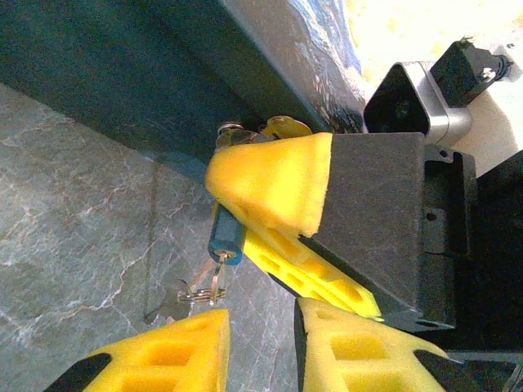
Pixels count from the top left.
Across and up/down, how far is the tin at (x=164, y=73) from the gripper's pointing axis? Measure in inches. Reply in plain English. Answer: Aligning the claw with the tin at (x=164, y=73) in the gripper's own frame takes 1.1 in left and 2.5 in up.
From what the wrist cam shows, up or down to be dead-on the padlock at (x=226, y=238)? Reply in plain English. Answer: Judging by the wrist camera, the tool tip reaches alignment with the padlock at (x=226, y=238) by moving up.
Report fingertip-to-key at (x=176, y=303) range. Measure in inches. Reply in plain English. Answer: Straight-line range from the fingertips to the key at (x=176, y=303): 2.3 in.
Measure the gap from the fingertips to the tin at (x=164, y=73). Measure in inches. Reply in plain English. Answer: The distance from the fingertips to the tin at (x=164, y=73) is 2.9 in.
